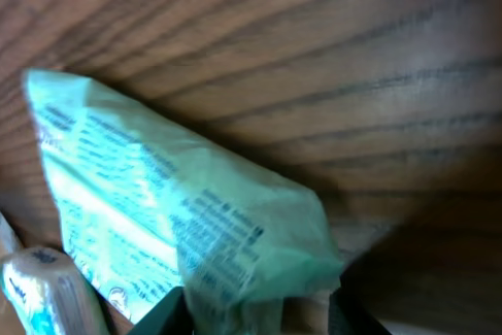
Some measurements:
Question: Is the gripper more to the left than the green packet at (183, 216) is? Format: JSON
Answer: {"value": false}

